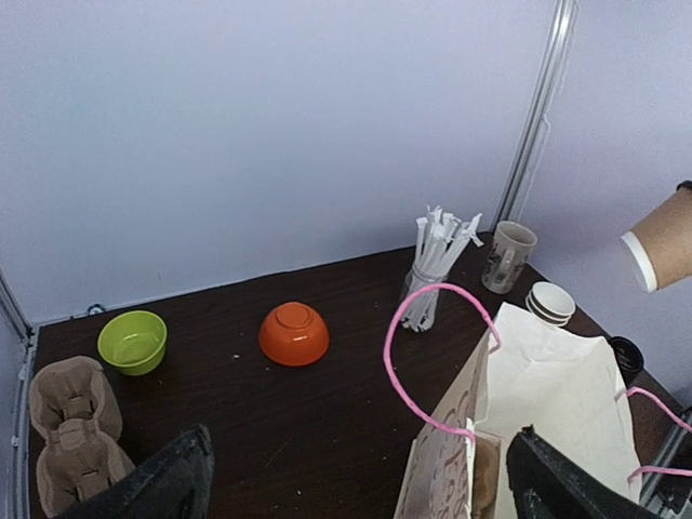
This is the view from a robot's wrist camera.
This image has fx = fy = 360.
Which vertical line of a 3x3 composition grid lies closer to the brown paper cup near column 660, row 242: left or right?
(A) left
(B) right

(B) right

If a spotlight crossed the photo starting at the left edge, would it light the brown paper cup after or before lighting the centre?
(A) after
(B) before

(A) after

